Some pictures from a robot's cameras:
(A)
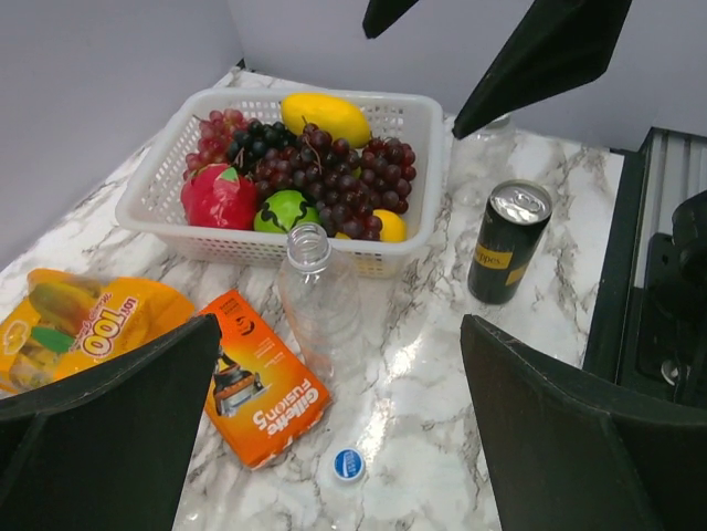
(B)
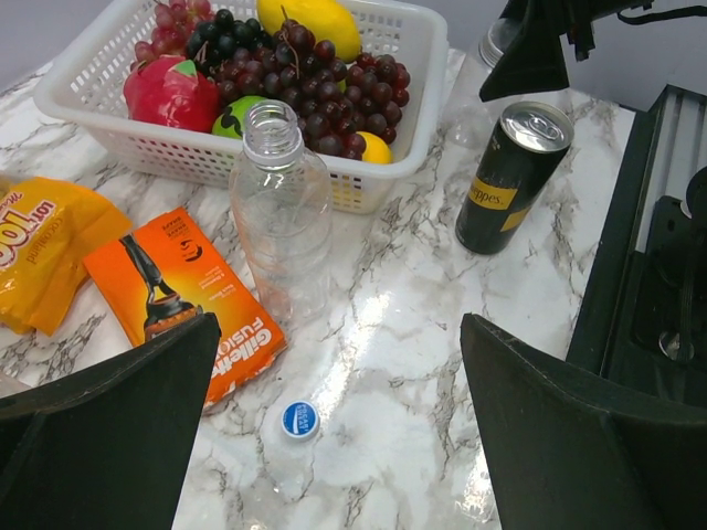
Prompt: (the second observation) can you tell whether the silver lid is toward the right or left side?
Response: Right.

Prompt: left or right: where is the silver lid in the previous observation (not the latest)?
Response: Right.

